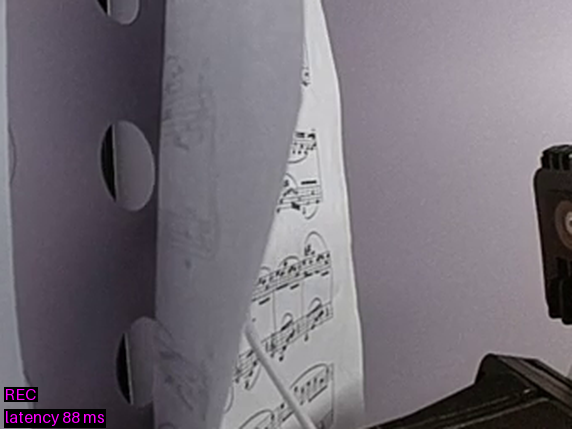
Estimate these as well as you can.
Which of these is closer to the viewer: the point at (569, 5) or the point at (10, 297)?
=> the point at (10, 297)
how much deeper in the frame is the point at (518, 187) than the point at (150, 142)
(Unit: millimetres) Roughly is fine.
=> 458 millimetres
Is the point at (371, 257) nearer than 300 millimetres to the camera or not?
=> no
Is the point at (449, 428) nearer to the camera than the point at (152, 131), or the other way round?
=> the point at (152, 131)
